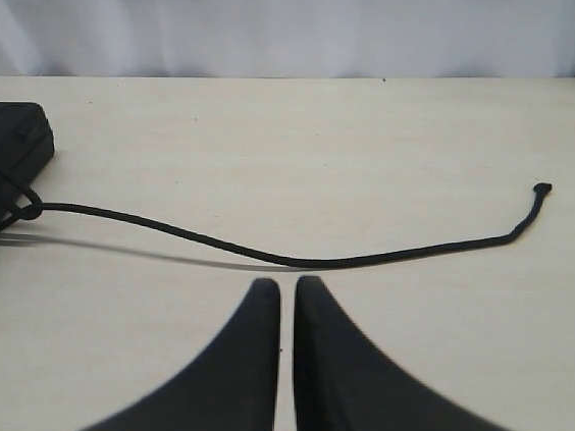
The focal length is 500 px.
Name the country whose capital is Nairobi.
Nairobi is the capital of Kenya.
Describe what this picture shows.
A black cord stretches across a pale tabletop from a dark object at the left edge, with two dark gripper fingers reaching in from the bottom.
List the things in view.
Black cord, dark object, pale tabletop, gripper fingers
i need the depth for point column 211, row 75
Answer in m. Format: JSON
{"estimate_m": 0.718}
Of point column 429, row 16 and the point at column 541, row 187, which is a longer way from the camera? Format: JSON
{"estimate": "point column 429, row 16"}
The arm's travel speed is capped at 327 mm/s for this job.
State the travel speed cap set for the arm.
The arm's travel speed is capped at 327 mm/s.
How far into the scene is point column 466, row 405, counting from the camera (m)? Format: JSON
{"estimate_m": 0.317}
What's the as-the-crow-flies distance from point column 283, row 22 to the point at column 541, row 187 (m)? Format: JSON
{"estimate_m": 0.379}
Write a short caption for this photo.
Black cord on a pale tabletop
